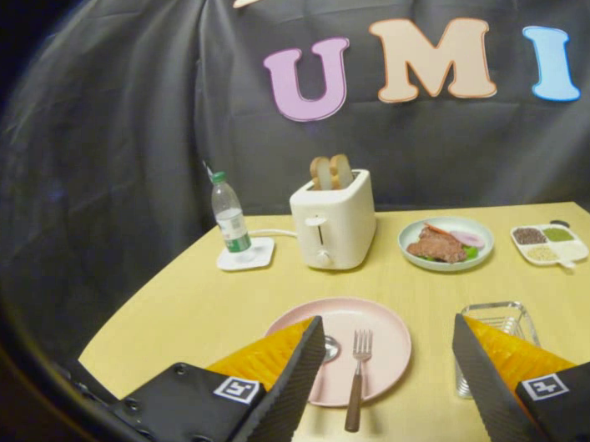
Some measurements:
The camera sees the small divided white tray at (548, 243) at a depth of 14.1 inches.
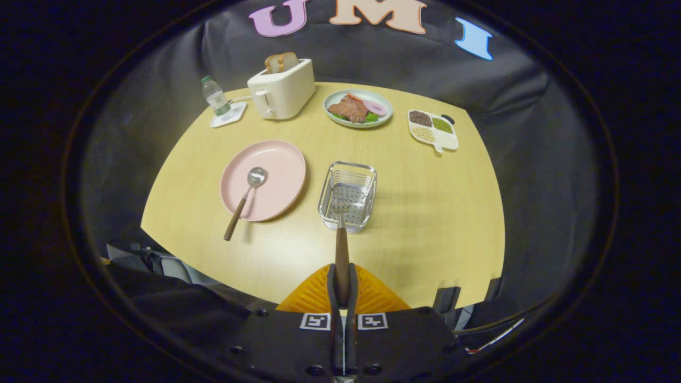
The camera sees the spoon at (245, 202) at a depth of 12.5 inches.
